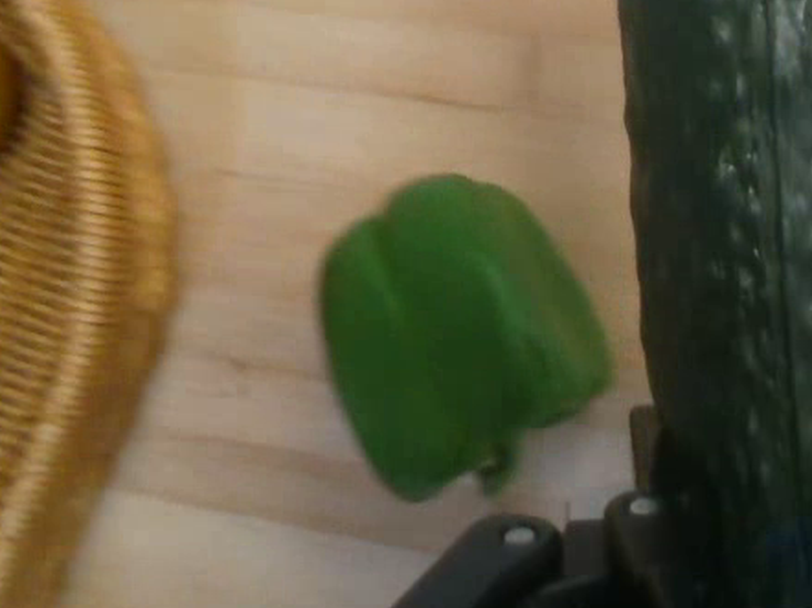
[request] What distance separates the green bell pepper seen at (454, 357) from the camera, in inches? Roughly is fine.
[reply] 11 in.
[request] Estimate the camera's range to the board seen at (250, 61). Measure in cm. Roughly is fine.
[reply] 36 cm.
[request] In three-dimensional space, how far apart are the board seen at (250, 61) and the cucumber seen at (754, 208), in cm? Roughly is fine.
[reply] 26 cm.
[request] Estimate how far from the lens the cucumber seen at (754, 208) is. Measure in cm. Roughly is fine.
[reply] 15 cm.
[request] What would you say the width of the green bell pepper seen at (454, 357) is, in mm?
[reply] 76 mm.
